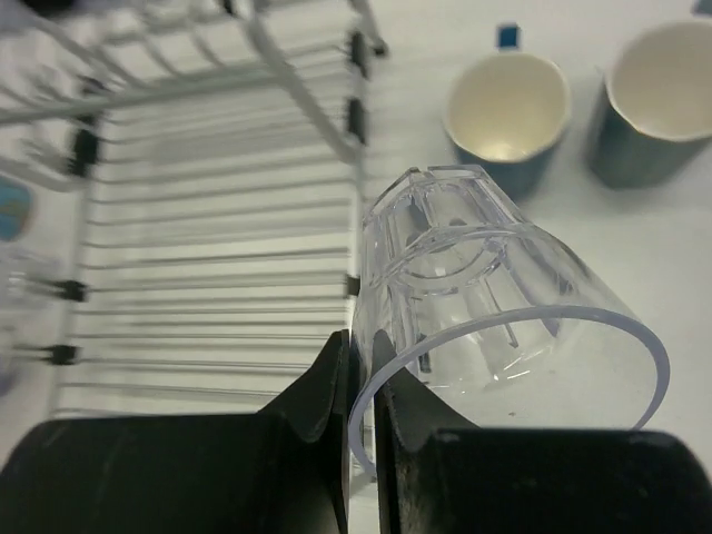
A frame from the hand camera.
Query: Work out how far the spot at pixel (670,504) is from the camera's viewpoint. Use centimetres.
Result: ~2.9cm
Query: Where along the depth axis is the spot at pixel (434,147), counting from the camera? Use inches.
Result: ~16.3in
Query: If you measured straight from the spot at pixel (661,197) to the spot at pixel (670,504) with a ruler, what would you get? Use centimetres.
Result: ~39.8cm
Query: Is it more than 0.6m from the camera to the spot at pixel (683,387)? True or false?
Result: false
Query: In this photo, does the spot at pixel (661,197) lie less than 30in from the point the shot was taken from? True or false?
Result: true
